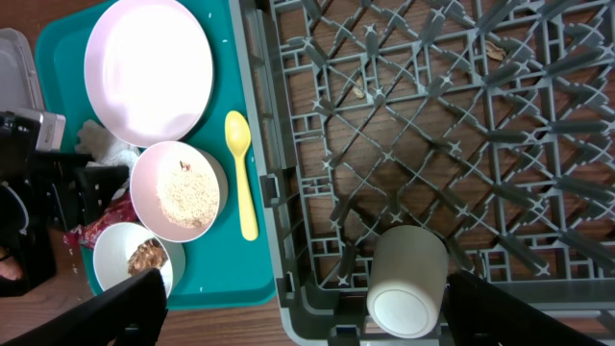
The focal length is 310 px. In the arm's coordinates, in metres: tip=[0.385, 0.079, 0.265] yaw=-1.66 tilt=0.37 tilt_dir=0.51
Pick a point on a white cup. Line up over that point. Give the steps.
White cup: at (410, 258)
Spot straight below the gripper: (356, 174)
Gap right in the image ~ 0.053 m
Gap up in the image ~ -0.063 m
Image right, in the arm's axes = (cos(yaw), sin(yaw)) = (cos(-1.66), sin(-1.66)) = (-0.089, -0.996)
Image up, in the arm's axes = (-sin(yaw), cos(yaw)) = (0.996, -0.089)
Move = gap right * image right + gap up * image up = 0.053 * (-0.089, -0.996) + (-0.063) * (0.996, -0.089) = (-0.067, -0.047) m
Goal = tip + move = (0.385, 0.079) + (-0.067, -0.047) = (0.318, 0.032) m
Distance to move = sqrt((-0.067)**2 + (-0.047)**2) = 0.082 m
Already lined up (within 0.02 m)? 0.082 >= 0.02, so no
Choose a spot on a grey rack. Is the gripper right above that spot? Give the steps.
Grey rack: at (430, 104)
Spot straight below the gripper: (356, 174)
Gap right in the image ~ 0.074 m
Gap up in the image ~ 0.076 m
Image right, in the arm's axes = (cos(yaw), sin(yaw)) = (cos(-1.66), sin(-1.66)) = (-0.089, -0.996)
Image up, in the arm's axes = (-sin(yaw), cos(yaw)) = (0.996, -0.089)
Move = gap right * image right + gap up * image up = 0.074 * (-0.089, -0.996) + 0.076 * (0.996, -0.089) = (0.069, -0.080) m
Goal = tip + move = (0.385, 0.079) + (0.069, -0.080) = (0.454, -0.001) m
Distance to move = sqrt(0.069**2 + (-0.080)**2) = 0.106 m
Lined up (within 0.02 m)? 0.106 >= 0.02, so no
